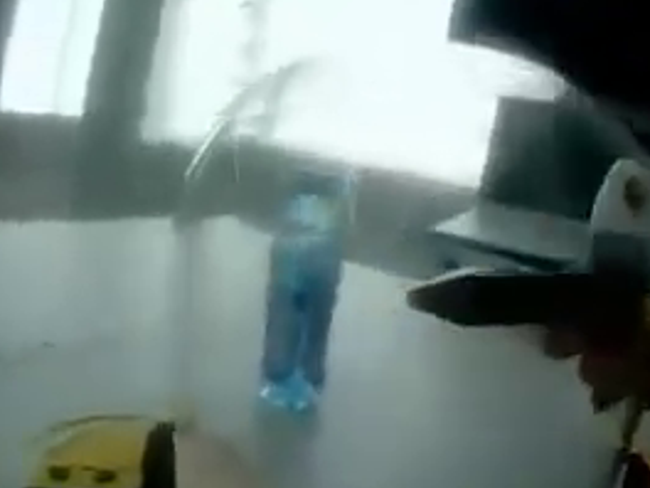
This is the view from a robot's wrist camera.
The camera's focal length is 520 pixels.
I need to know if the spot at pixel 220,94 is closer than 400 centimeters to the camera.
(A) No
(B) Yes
B
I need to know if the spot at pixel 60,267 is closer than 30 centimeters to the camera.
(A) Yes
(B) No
B
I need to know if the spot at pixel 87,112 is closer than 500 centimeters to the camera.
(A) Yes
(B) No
A
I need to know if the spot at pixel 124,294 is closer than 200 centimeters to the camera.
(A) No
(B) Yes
B
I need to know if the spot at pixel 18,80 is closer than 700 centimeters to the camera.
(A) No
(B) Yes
B
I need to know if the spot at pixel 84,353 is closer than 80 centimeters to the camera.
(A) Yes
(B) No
A
